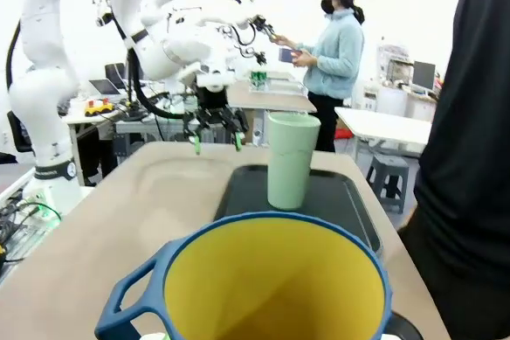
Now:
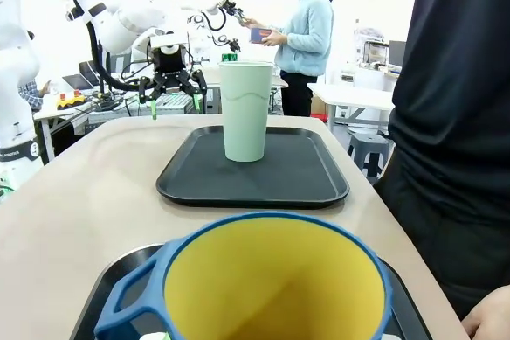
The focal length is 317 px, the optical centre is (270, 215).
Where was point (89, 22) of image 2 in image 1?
[131, 48]
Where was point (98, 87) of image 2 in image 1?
[125, 94]
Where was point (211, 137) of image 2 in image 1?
[251, 177]
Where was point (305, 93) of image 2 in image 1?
[331, 117]
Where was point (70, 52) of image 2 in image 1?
[98, 54]
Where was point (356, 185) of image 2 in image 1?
[387, 240]
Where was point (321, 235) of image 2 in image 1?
moved
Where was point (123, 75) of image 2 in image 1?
[151, 86]
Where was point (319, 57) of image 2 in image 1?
[347, 80]
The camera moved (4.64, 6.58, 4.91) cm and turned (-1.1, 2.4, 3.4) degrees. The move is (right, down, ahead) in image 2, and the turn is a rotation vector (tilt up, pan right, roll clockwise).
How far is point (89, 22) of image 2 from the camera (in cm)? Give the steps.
Match in image 1: (131, 48)
Lens distortion: too large to triangulate
Depth ~ 57.6 cm
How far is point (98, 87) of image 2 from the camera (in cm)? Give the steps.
Match in image 1: (125, 94)
Lens distortion: too large to triangulate
Depth ~ 214.3 cm
